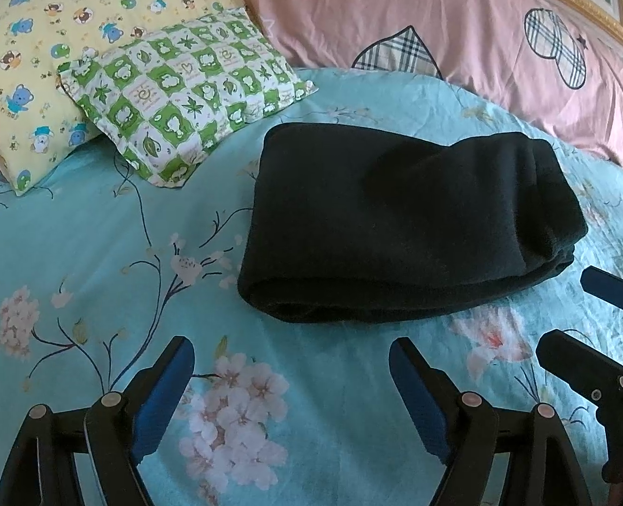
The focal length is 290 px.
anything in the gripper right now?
No, nothing
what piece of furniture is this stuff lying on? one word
Bed
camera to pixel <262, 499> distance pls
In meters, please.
About 0.092 m from the camera.
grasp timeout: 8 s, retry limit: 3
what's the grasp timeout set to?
The grasp timeout is set to 8 s.
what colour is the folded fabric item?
The folded fabric item is black.
